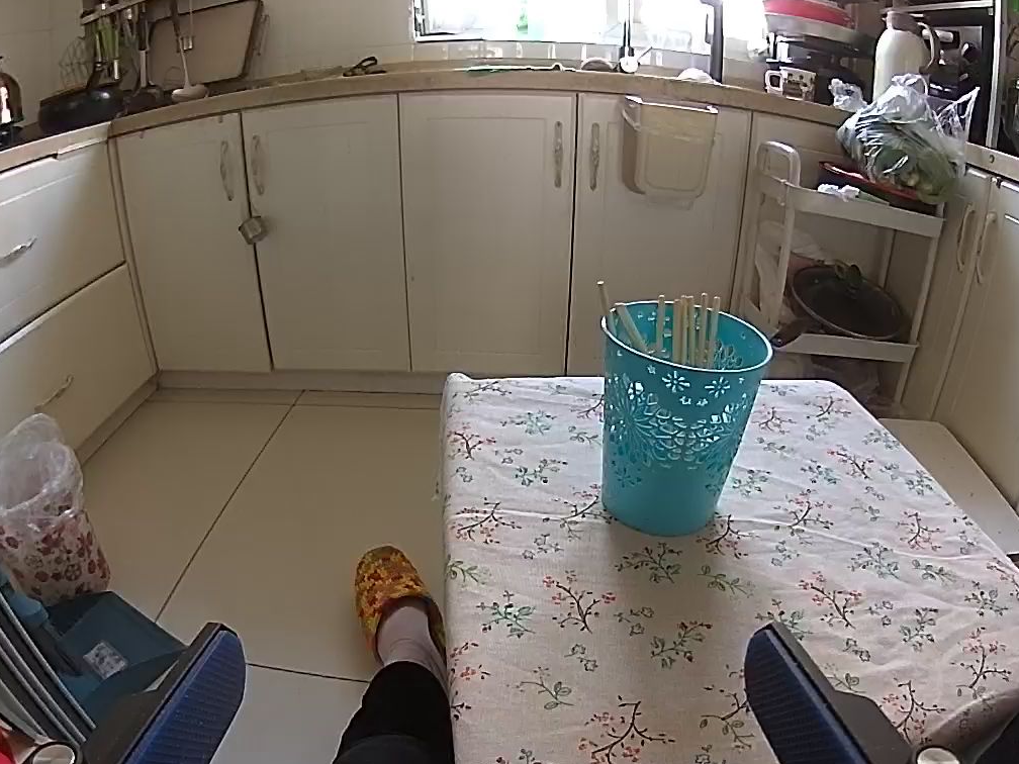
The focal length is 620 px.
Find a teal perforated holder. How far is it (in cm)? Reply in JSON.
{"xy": [680, 425], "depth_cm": 43.0}
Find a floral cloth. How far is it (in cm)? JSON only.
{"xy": [850, 587], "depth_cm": 43.3}
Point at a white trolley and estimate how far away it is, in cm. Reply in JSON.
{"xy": [856, 348], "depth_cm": 108.0}
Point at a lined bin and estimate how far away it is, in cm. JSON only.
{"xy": [41, 511], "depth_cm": 80.5}
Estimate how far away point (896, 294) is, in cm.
113.8
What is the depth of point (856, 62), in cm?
116.0
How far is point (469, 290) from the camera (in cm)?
136.8
